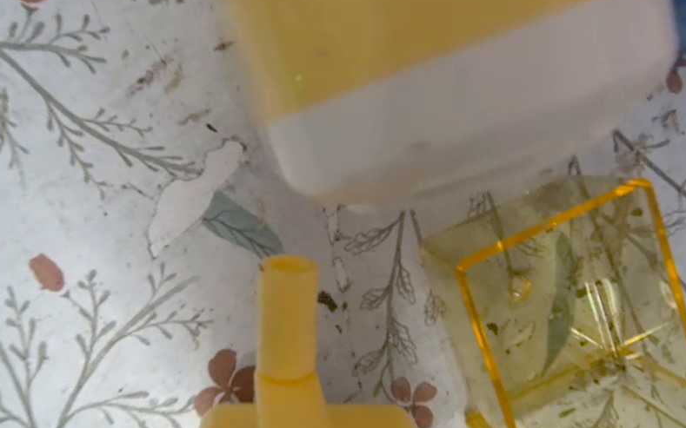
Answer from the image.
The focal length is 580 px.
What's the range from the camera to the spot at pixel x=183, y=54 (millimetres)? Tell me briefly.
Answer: The spot at pixel x=183, y=54 sits 131 mm from the camera.
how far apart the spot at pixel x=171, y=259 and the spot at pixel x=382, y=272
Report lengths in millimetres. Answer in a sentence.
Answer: The direct distance between the spot at pixel x=171, y=259 and the spot at pixel x=382, y=272 works out to 51 mm.
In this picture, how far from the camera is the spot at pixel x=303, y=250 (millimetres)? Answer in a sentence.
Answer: Judging by eye, the spot at pixel x=303, y=250 is 141 mm from the camera.
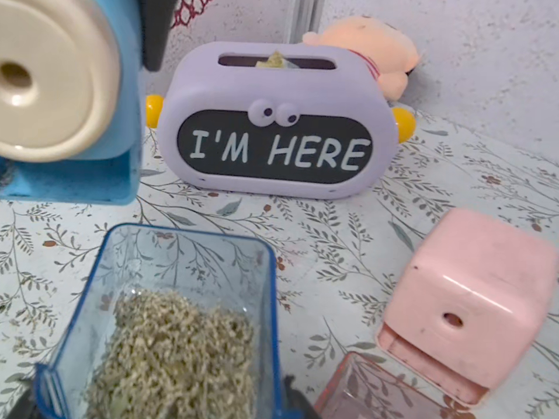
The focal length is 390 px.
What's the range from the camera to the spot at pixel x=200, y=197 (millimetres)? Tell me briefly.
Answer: The spot at pixel x=200, y=197 sits 358 mm from the camera.
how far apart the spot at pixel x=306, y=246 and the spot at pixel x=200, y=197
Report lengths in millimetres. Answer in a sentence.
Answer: The direct distance between the spot at pixel x=306, y=246 and the spot at pixel x=200, y=197 works out to 102 mm.
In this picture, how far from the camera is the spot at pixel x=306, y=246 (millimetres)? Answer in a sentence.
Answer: Judging by eye, the spot at pixel x=306, y=246 is 332 mm from the camera.
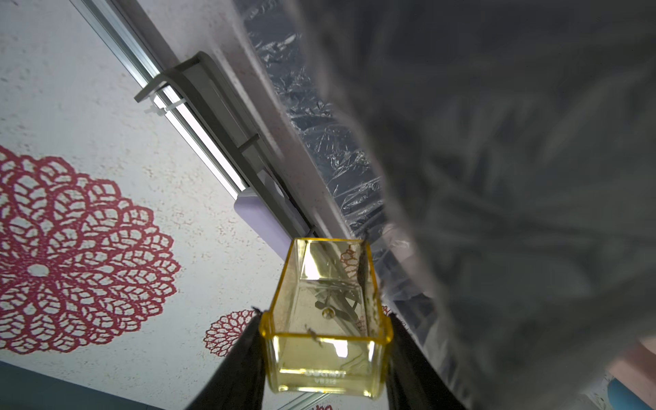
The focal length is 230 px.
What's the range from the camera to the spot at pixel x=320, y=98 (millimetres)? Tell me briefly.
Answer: The spot at pixel x=320, y=98 sits 200 mm from the camera.
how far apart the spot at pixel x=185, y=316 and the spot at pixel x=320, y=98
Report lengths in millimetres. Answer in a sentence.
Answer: The direct distance between the spot at pixel x=185, y=316 and the spot at pixel x=320, y=98 works out to 510 mm.
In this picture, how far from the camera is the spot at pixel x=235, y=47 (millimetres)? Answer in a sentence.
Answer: Judging by eye, the spot at pixel x=235, y=47 is 306 mm from the camera.
